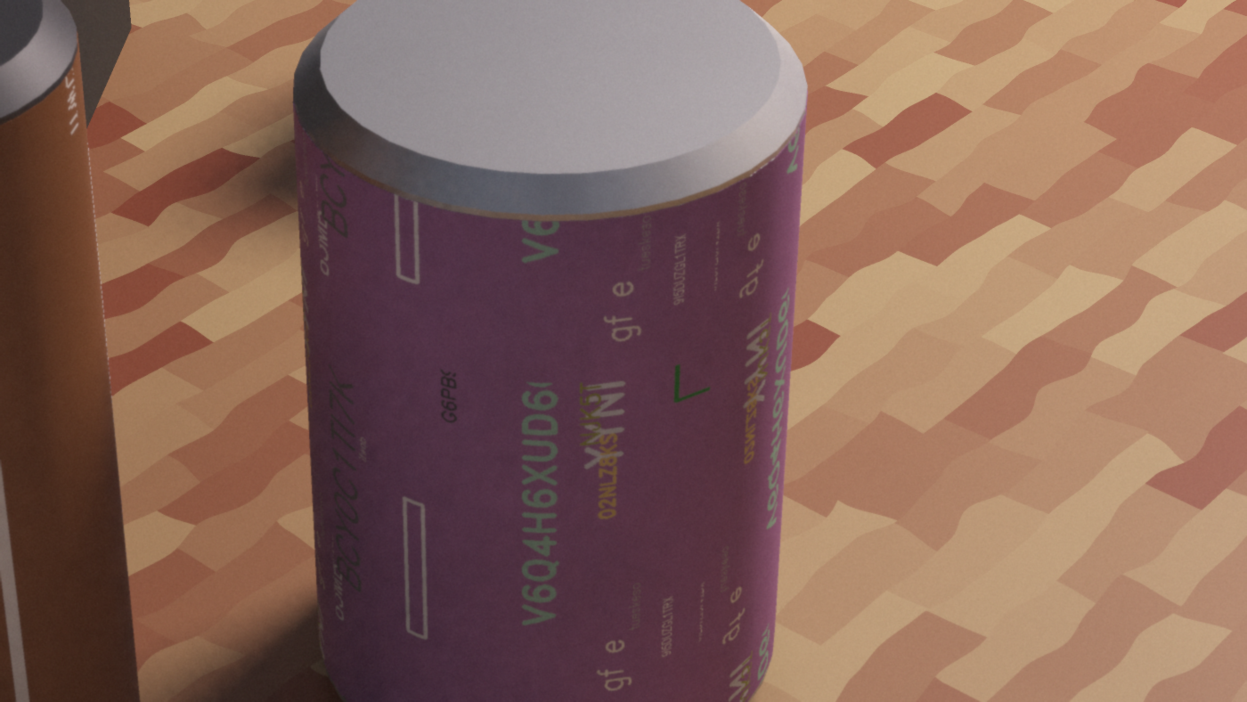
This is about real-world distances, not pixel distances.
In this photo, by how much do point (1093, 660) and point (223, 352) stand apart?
17.4 centimetres

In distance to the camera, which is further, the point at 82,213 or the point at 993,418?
the point at 993,418

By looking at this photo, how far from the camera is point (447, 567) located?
442 millimetres

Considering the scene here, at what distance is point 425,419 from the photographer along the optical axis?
16.89 inches

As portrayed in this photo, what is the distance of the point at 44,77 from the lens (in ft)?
1.256

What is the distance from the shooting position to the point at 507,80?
42.7 cm

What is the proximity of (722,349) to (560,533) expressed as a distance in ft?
0.117

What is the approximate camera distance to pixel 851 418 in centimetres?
55.0

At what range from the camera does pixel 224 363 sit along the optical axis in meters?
0.561

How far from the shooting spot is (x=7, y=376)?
39.5 centimetres

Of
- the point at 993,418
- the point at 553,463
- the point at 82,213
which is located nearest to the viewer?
the point at 82,213

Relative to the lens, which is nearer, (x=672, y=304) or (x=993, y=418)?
(x=672, y=304)

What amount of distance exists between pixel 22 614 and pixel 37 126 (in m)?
0.073

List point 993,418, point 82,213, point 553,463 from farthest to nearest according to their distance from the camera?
point 993,418, point 553,463, point 82,213

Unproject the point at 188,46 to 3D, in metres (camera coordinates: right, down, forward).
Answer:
(-0.095, -0.067, 0.661)

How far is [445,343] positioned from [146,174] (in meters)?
0.212

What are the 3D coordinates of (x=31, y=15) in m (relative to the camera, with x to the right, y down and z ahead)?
(-0.076, -0.043, 0.390)

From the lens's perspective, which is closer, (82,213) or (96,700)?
(82,213)

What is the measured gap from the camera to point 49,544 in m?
0.414

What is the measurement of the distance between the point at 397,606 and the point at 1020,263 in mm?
190

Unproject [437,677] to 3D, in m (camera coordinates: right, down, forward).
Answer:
(-0.028, 0.049, 0.455)

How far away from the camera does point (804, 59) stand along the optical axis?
0.662 m

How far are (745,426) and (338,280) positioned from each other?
64 millimetres
